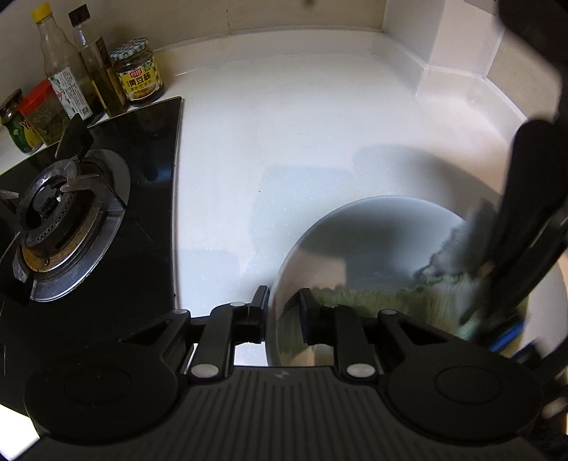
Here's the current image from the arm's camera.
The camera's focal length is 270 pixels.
What's the camera's distance to the spot at 96,232?
1) 9.9 cm 2) 20.9 cm
2

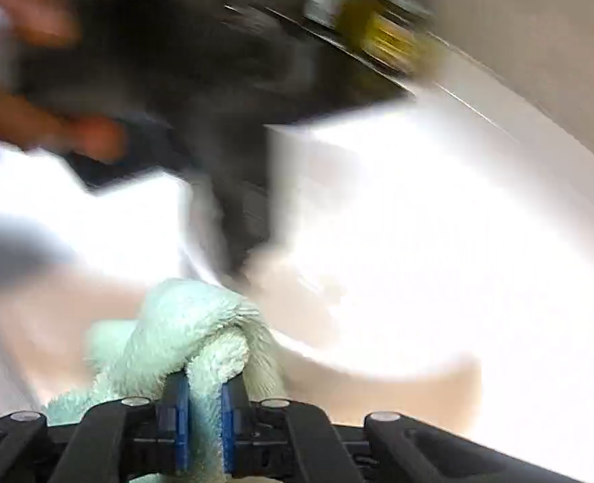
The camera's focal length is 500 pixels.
What's the camera's distance to the spot at 98,55?
1) 12.9 cm 2) 21.8 cm
1

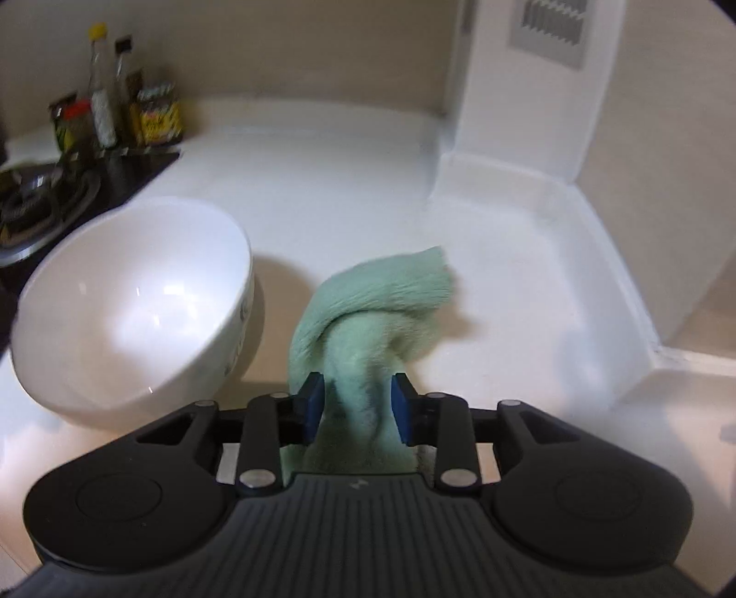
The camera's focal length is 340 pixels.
What's the camera's distance to the spot at 332,344?
1) 10.7 cm 2) 16.0 cm 3) 24.0 cm 4) 7.1 cm
2

